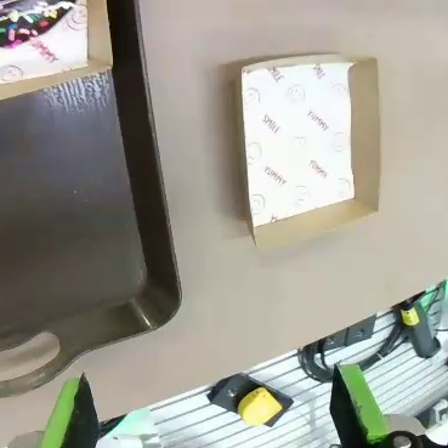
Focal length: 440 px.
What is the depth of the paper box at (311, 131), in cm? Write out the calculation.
Actual span ≈ 15.2 cm
Endpoints: (307, 56), (317, 235)
Span in pixels = √((317 - 307)² + (235 - 56)²) = 179 px
Depth = focal length · actual span / span in pixels = 440 · 15.2 / 179 = 37.4 cm
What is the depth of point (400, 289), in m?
0.491
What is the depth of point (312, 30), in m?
0.332
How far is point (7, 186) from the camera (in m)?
0.274
